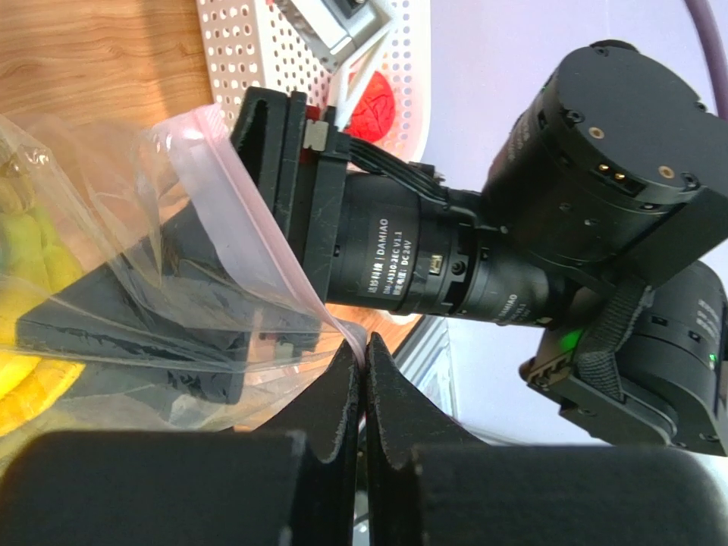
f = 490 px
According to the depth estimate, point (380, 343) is 5.3 in from the camera.
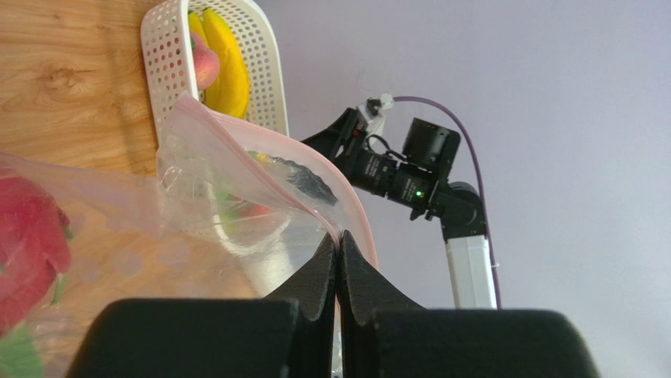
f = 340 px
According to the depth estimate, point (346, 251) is 4.5 in from the camera.
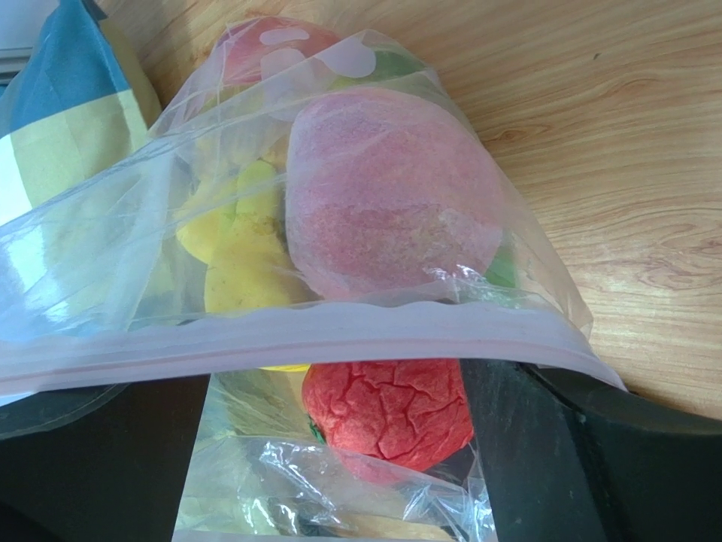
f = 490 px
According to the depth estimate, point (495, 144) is 11.0 in from the camera.
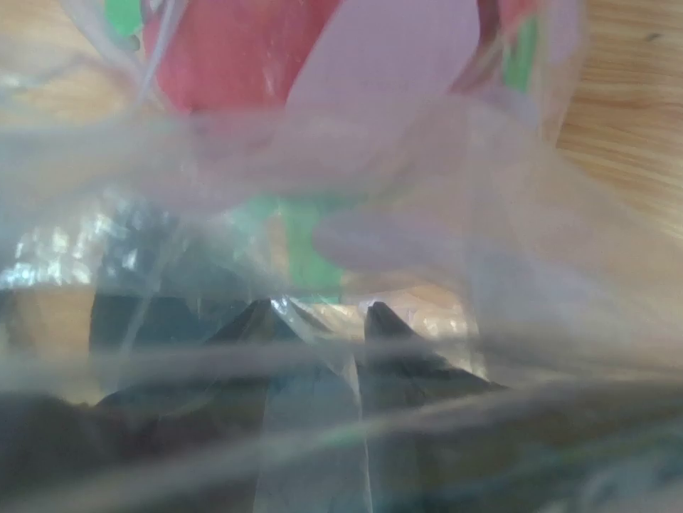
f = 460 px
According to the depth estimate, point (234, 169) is 8.0 in from the camera.
